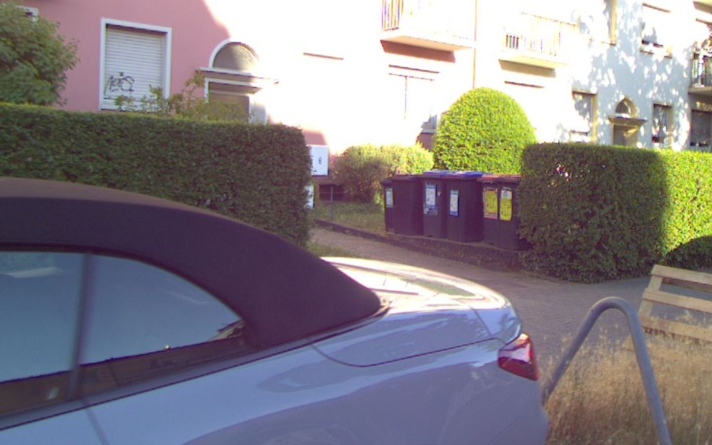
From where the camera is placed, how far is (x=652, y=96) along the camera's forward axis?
79.4 ft

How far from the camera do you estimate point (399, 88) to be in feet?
60.0

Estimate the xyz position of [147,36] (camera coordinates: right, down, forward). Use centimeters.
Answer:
(-381, -330, 1442)

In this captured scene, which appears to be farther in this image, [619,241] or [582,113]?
[582,113]

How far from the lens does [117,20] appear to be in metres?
13.9

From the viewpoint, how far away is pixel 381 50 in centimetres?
1758

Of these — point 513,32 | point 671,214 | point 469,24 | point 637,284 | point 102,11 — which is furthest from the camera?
point 513,32

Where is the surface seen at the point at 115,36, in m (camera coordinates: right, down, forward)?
(-4.29, -3.22, 14.11)

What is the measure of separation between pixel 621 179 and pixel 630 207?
0.43 meters

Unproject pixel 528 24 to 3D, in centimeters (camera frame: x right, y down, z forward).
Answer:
(437, -479, 1938)

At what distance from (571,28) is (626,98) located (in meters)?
4.74

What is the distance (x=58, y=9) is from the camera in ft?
43.7

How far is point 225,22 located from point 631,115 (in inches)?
537

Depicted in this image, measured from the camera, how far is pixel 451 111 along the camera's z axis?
1732 centimetres

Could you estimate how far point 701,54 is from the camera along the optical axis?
25.8 m

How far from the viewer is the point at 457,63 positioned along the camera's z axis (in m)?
19.1

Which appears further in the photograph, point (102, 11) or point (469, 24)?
point (469, 24)

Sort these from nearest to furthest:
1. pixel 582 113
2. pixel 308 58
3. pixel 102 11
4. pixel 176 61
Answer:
pixel 102 11, pixel 176 61, pixel 308 58, pixel 582 113

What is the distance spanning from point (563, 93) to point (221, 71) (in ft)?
34.9

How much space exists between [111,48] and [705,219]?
10336 mm

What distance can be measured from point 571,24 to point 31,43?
47.3 feet

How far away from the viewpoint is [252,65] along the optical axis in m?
15.8

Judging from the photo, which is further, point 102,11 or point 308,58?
point 308,58
